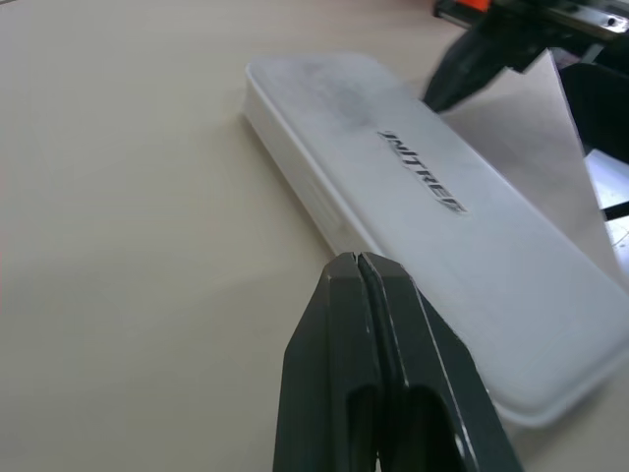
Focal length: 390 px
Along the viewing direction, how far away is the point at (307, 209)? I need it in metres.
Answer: 0.169 metres
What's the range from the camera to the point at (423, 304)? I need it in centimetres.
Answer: 6.9 centimetres
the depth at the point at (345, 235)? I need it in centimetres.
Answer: 14.2 centimetres
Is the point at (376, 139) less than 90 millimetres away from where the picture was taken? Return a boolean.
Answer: false
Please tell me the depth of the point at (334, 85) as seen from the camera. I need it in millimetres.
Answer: 195 millimetres
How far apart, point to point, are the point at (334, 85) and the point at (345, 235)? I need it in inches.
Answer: 3.6 inches
